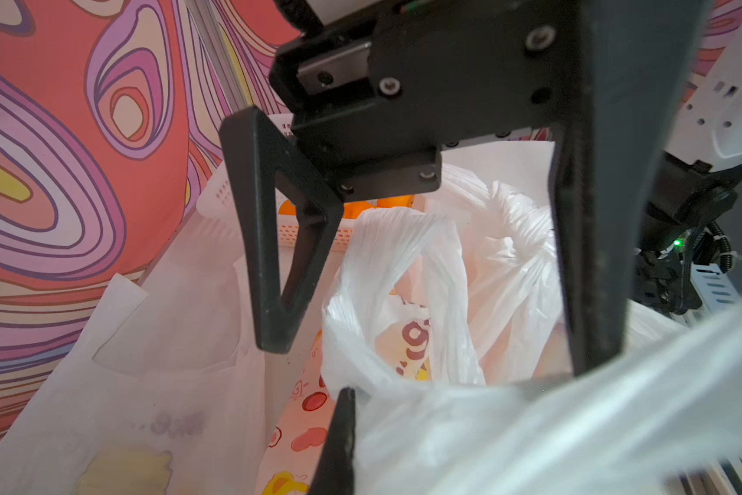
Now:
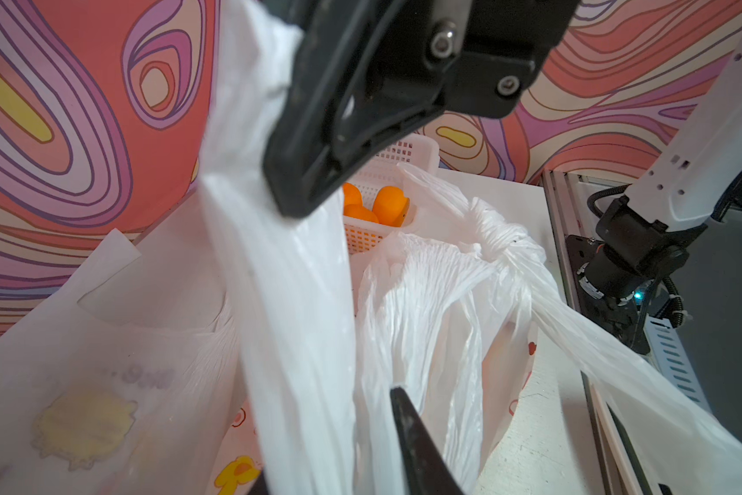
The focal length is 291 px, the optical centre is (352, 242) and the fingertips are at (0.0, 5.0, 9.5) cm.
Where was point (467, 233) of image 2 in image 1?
[493, 226]
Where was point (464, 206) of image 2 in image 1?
[483, 193]
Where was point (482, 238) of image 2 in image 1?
[512, 231]
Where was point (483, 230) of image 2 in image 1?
[512, 220]
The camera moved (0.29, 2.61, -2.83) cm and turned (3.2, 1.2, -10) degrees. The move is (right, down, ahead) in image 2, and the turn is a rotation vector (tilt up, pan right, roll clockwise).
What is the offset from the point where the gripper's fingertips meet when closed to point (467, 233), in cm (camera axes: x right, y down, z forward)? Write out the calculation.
In image 1: (493, 226)
Lens distortion: small
Without the rotation = (493, 226) rotated by (-3.2, -1.2, 10) degrees = (485, 266)
Disparity in y = 266 − 233 = 33 px
Pixels from centre = 266 − 242 = 24 px
Depth = (focal length × move down − pixels from centre × move ahead) / disparity = (291 × 2.61 − 24 × (-2.83)) / 33 = (759.51 − (-67.92)) / 33 = 827.43 / 33 = 25.1 cm
Right of the camera = (x − centre x) × depth / focal length = (467 − 352) × 25.1 / 291 = 9.9 cm
Down from the camera = (y − centre y) × depth / focal length = (233 − 242) × 25.1 / 291 = -0.8 cm
Offset = (right, down, depth) − fingertips = (9.9, -0.8, 25.1) − (0.0, 5.0, 9.5) = (9.9, -5.8, 15.6) cm
Between the fingers? no
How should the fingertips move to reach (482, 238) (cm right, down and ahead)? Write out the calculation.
In image 1: (512, 231)
Lens distortion: small
Without the rotation = (512, 231) rotated by (-3.2, -1.2, 10) degrees = (503, 274)
Disparity in y = 274 − 238 = 36 px
Pixels from centre = 274 − 242 = 32 px
Depth = (focal length × move down − pixels from centre × move ahead) / disparity = (291 × 2.61 − 32 × (-2.83)) / 36 = (759.51 − (-90.56)) / 36 = 850.07 / 36 = 23.6 cm
Right of the camera = (x − centre x) × depth / focal length = (482 − 352) × 23.6 / 291 = 10.5 cm
Down from the camera = (y − centre y) × depth / focal length = (238 − 242) × 23.6 / 291 = -0.3 cm
Offset = (right, down, depth) − fingertips = (10.5, -0.3, 23.6) − (0.0, 5.0, 9.5) = (10.5, -5.3, 14.1) cm
Between the fingers? no
